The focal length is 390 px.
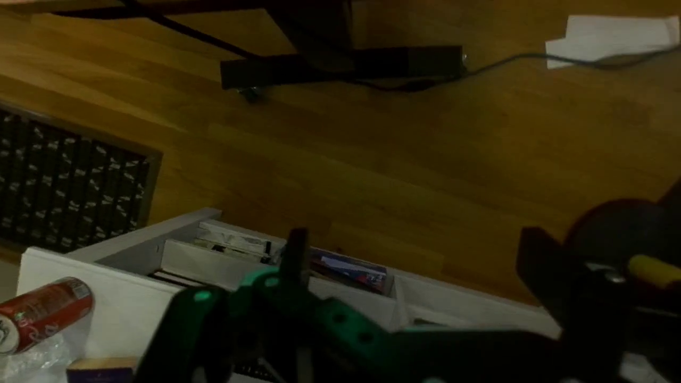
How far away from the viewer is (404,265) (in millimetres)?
1150

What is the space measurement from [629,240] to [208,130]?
1.231 m

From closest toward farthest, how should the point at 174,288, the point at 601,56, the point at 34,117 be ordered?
the point at 174,288 → the point at 601,56 → the point at 34,117

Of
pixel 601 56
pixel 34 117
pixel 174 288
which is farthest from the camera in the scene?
pixel 34 117

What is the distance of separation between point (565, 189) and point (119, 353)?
3.638 feet

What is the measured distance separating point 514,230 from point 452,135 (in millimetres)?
324

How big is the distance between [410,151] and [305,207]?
0.349 m

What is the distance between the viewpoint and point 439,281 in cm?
109.5

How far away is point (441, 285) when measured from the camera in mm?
1018

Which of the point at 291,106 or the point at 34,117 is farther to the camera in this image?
the point at 34,117

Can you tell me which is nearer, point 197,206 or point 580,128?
point 580,128

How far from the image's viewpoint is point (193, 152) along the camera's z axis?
46.66 inches

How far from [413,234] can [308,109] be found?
474mm

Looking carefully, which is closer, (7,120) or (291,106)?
(291,106)

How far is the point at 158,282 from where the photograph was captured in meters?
0.572

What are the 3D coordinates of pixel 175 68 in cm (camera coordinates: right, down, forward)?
(-50.0, -37.1, 116.4)

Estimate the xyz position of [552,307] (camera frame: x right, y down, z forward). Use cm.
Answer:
(7.2, 3.9, 13.4)

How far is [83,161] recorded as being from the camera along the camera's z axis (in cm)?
126.9

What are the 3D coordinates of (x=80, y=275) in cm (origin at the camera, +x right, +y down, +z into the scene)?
(-39.0, 12.2, 57.8)

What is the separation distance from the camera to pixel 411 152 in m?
1.114

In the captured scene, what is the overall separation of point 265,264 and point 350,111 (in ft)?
1.602

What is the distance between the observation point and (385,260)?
45.43 inches

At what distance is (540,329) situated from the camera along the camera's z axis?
0.950 meters
